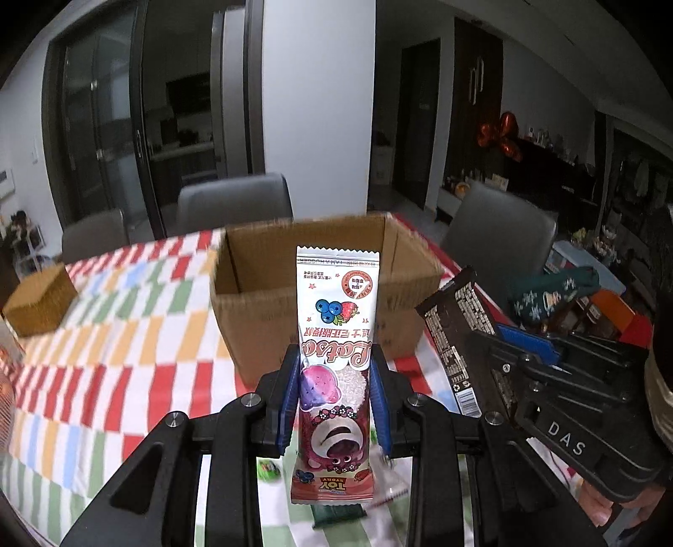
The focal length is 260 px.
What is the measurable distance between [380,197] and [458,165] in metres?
1.119

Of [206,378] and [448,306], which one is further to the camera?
[206,378]

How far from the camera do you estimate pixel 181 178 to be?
8.962ft

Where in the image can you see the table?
(105, 337)

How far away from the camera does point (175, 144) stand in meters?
2.670

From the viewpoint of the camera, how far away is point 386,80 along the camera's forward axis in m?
2.657

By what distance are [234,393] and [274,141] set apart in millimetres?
1276

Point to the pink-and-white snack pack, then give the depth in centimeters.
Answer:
(337, 358), 10.8 centimeters

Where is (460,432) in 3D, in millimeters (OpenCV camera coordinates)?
(40, 46, 65)

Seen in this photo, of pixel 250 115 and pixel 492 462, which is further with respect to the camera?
pixel 250 115

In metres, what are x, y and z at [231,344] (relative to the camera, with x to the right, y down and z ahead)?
(-0.102, 0.058, 0.240)

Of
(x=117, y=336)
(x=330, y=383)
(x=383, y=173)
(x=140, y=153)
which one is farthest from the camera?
(x=383, y=173)

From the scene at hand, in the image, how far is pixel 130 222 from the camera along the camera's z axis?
4.339 ft

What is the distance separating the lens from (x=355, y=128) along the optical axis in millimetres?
1227

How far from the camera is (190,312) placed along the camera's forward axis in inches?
15.82

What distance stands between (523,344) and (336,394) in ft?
0.398

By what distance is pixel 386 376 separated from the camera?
9.5 cm

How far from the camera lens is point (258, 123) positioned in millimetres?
1097

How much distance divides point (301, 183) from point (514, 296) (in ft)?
3.912

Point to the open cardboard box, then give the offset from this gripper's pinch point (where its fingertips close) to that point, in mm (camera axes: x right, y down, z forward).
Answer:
(261,320), offset (-65, -4, 97)
